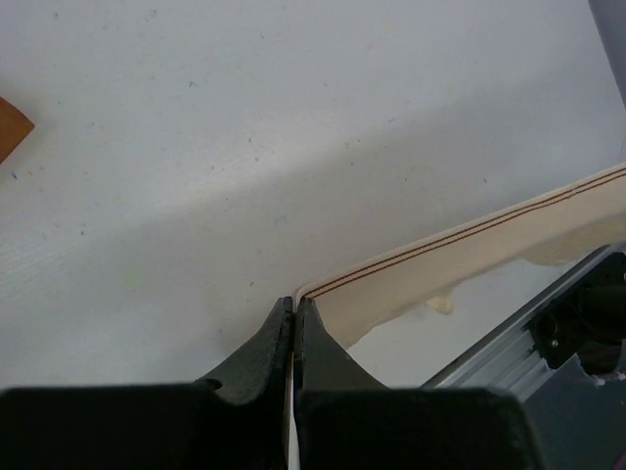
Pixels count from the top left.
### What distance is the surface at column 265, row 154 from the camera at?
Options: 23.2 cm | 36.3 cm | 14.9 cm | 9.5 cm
36.3 cm

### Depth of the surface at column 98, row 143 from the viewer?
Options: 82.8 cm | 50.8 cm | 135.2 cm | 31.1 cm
31.1 cm

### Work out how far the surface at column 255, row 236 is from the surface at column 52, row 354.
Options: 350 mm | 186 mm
186 mm

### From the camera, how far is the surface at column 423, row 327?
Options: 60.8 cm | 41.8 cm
41.8 cm

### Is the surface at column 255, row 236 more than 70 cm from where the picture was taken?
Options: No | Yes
No

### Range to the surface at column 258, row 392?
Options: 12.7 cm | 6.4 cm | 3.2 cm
6.4 cm

